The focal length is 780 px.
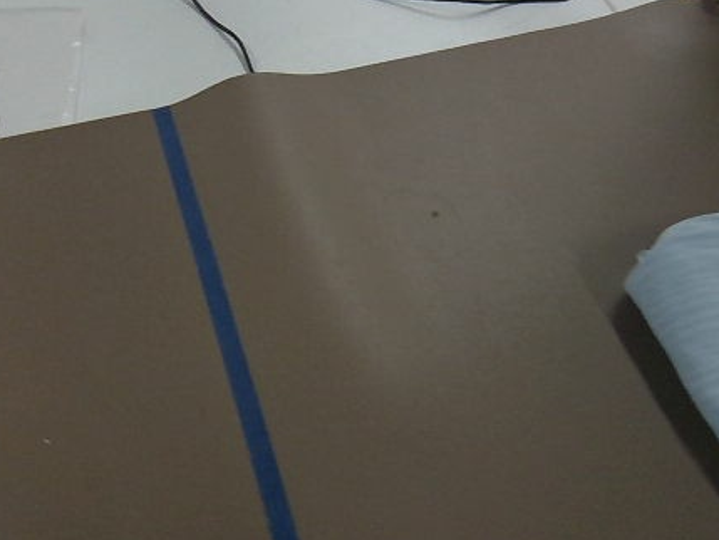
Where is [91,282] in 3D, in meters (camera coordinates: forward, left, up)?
(0.371, 0.128, -0.006)

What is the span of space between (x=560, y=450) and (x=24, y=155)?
12.07 inches

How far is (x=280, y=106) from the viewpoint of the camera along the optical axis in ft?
1.433

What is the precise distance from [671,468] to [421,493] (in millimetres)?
111

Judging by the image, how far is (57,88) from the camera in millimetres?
578

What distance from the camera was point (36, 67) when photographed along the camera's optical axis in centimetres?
58.8

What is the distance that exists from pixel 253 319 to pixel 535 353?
0.436 feet

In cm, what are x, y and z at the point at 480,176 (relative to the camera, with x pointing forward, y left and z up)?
(42.5, -6.6, 5.1)

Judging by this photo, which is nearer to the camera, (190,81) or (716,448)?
(716,448)

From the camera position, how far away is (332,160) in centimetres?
42.4

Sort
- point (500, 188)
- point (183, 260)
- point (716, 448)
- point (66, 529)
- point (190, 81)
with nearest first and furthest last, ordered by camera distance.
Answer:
point (66, 529), point (716, 448), point (183, 260), point (500, 188), point (190, 81)

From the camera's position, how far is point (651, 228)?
0.414m

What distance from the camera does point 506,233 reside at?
40.4 cm

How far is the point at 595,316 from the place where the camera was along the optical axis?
0.380m

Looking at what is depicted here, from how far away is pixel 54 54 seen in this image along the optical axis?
0.598m

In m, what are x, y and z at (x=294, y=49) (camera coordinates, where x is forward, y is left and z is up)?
(0.622, 0.052, 0.176)

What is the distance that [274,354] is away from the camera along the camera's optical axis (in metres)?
0.356

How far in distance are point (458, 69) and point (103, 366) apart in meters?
0.269

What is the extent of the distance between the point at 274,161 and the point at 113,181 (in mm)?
84

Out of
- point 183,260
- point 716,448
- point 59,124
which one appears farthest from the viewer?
point 59,124

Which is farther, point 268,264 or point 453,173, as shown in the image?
point 453,173

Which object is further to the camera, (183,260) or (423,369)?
(183,260)

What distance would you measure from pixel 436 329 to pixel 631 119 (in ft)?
0.623
